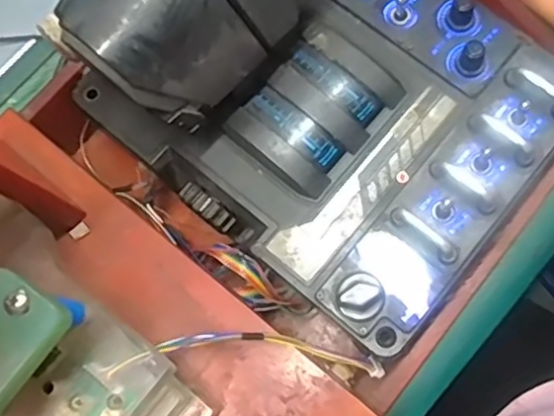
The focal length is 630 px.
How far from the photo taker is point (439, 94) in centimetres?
32.9

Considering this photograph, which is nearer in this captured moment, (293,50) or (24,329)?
(24,329)

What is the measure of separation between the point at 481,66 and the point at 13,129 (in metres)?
0.246

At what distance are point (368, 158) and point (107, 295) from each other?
0.146 metres

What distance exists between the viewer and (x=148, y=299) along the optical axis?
0.314 meters

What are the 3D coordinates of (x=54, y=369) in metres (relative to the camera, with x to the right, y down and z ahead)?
(-0.089, 0.065, 0.269)

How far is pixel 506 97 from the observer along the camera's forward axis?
321mm

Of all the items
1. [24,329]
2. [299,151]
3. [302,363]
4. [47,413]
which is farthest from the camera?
[299,151]

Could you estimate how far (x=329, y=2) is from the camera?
1.146 ft

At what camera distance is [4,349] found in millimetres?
229

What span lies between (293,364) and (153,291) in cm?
7.7

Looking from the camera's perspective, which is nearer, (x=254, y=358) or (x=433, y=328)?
(x=254, y=358)

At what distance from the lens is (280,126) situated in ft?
1.085

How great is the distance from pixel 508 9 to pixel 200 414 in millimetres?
274

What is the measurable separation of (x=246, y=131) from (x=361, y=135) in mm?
60

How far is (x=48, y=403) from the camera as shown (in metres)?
0.266

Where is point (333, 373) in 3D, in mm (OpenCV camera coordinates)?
(27, 78, 300)

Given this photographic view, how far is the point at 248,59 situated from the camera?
0.307 meters

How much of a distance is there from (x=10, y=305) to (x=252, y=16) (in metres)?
0.164

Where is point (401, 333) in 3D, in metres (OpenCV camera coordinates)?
(0.061, 0.061, 0.304)

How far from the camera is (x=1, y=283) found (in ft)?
0.768

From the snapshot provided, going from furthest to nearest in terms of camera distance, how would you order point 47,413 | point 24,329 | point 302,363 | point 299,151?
point 299,151, point 302,363, point 47,413, point 24,329
